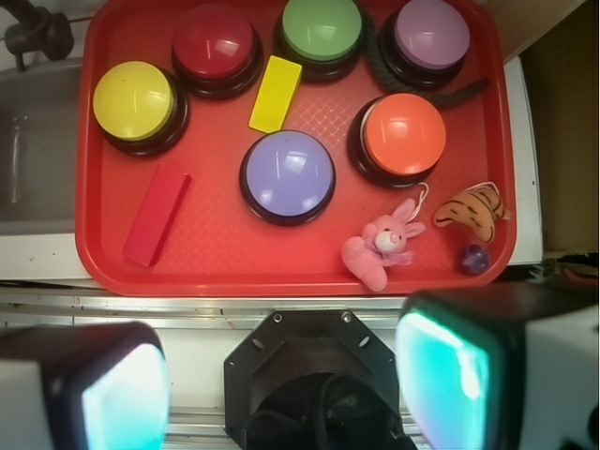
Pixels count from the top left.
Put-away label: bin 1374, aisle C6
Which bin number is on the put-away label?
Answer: The bin number is 1374.
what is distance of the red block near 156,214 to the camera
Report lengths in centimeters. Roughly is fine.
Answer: 28 cm
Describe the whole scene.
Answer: A red tray holds six round coloured buttons with black bases, a yellow block, a red block, a pink plush rabbit and a few other small items. A grey sink with a dark tap is at the left, and a brown space is at the right. Dark gripper parts with glowing blue-green surfaces show along the bottom edge.
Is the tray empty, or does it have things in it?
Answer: It has things in it.
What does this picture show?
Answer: It shows a view from above a red tray of colourful round buttons, blocks and small toys, with parts of a gripper in the foreground.
